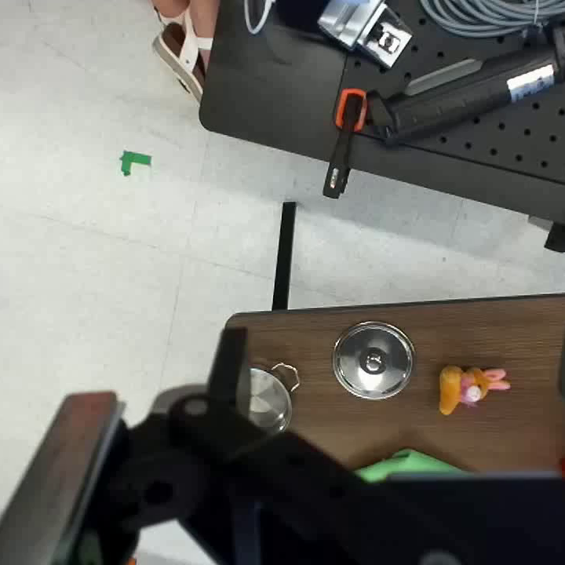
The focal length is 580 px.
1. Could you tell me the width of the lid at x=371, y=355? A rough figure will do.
~95 mm
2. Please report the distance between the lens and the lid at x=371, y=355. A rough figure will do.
~692 mm
